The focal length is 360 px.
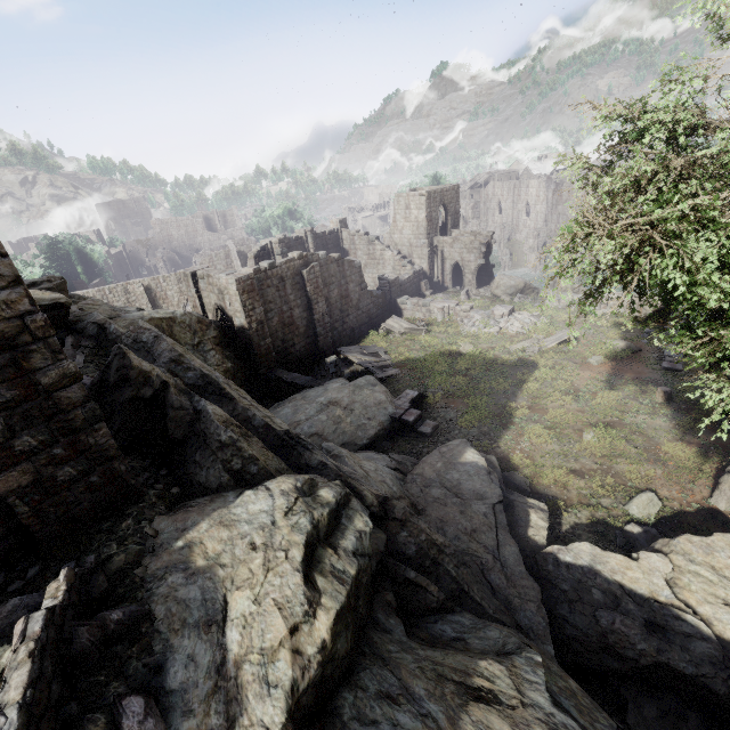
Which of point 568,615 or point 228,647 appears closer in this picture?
point 228,647

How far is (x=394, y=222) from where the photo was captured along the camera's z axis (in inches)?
1582

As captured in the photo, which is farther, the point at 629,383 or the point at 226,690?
the point at 629,383

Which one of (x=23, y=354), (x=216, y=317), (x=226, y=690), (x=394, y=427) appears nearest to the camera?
(x=226, y=690)

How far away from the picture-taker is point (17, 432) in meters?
4.48

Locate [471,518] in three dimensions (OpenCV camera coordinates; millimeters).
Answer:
(2881, 4144, 9859)

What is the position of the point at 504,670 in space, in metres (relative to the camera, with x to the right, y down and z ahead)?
(1.68, 3.66, 4.38)

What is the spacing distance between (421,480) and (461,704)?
312 inches

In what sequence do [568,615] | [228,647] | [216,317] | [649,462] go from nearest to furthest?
[228,647] → [568,615] → [649,462] → [216,317]

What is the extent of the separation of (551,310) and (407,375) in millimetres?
13019

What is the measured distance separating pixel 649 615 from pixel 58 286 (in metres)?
29.0

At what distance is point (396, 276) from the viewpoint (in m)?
31.8

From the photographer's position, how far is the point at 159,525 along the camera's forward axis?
5453mm

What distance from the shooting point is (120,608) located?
162 inches

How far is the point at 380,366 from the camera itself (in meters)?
22.8

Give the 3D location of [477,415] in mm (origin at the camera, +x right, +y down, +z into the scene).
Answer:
(5161, 2331, 16766)

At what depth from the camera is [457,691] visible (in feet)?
13.4

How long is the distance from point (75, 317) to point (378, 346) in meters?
17.4

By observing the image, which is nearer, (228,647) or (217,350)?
(228,647)

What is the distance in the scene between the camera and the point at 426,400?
19016 millimetres

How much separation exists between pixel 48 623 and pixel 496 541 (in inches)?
344

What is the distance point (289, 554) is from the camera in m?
4.72

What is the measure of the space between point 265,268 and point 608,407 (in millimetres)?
18881
